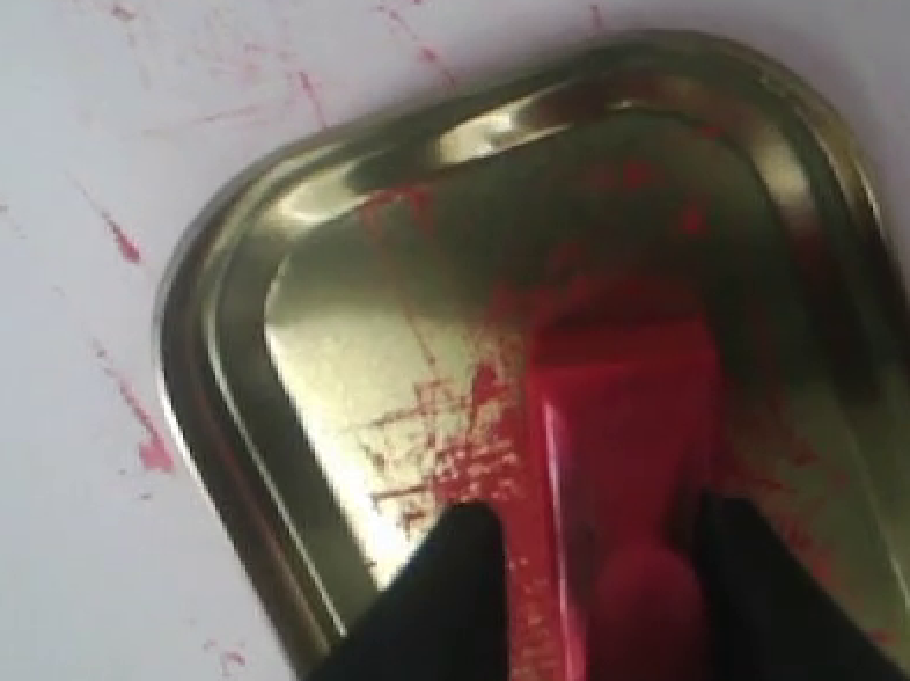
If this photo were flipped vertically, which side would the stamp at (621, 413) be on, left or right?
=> right
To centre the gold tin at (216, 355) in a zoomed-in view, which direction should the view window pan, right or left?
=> left
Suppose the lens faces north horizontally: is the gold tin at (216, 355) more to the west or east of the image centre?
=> west
